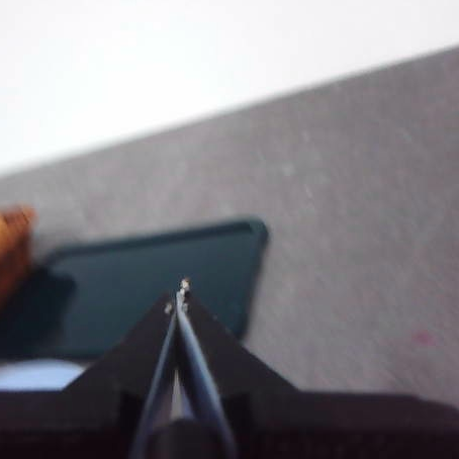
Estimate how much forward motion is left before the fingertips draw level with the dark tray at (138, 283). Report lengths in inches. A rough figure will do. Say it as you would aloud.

Ten inches.

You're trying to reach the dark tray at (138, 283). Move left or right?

Left.

